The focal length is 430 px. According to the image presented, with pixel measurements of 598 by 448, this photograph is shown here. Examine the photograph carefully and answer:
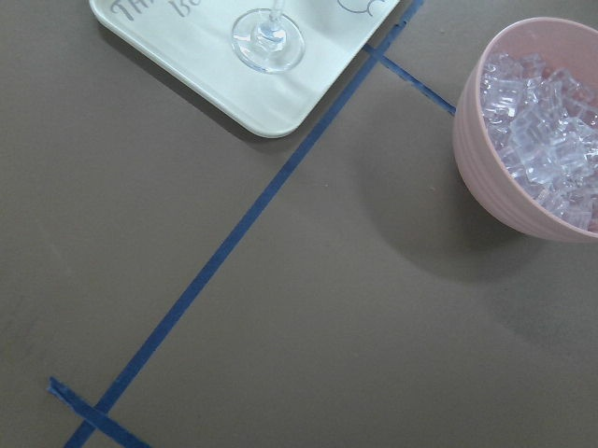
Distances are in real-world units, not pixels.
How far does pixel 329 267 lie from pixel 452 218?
0.429 ft

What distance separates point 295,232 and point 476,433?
0.221 m

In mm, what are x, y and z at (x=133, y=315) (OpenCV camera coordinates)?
(-123, 66, 322)

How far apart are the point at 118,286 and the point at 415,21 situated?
39.5 cm

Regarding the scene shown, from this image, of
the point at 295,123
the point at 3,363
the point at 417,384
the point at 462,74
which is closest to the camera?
the point at 3,363

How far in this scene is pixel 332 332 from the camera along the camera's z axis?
0.350m

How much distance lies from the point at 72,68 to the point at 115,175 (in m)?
0.103

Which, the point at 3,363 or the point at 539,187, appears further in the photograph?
the point at 539,187

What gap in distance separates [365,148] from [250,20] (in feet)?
0.546

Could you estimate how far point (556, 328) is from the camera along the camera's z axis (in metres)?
0.396

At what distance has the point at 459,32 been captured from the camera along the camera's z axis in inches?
18.63

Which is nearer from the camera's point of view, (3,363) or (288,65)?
(3,363)

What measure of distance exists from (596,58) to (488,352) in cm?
28.2

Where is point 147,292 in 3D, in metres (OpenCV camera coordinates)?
(-0.115, 0.050, 0.329)

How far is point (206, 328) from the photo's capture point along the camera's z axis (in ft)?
1.085

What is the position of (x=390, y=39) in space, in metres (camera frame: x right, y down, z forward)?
(0.094, -0.193, 0.449)

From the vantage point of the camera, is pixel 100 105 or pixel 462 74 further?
pixel 462 74

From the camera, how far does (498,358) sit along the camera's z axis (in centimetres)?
37.5

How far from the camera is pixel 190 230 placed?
1.145 feet

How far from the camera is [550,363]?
15.14 inches

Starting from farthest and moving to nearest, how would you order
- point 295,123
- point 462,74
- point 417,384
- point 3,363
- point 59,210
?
point 462,74 > point 295,123 > point 417,384 > point 59,210 > point 3,363

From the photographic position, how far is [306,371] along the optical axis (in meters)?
0.338

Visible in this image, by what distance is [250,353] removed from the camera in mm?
333
